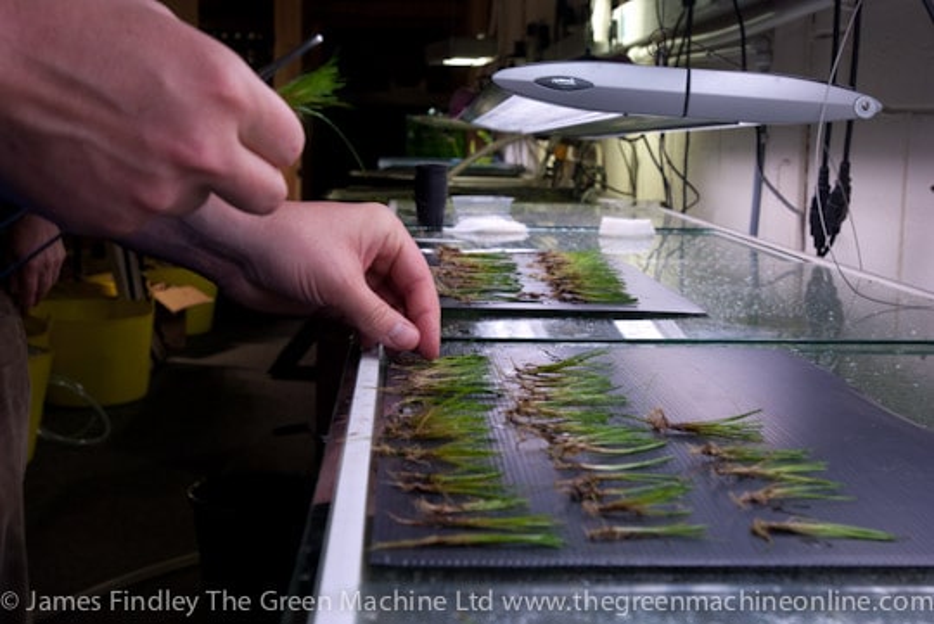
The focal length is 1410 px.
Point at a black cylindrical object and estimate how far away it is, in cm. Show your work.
Position in the image: (431, 194)
Edge pixels: (431, 165), (431, 227)
Apparent size = 227 - 165 = 62 px
Physical size ≈ 9.0 cm
Depth = focal length · physical size / apparent size = 1410 · 9.0 / 62 = 204.7 cm
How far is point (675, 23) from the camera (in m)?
2.12
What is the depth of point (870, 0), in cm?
180.7
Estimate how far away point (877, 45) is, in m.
1.80
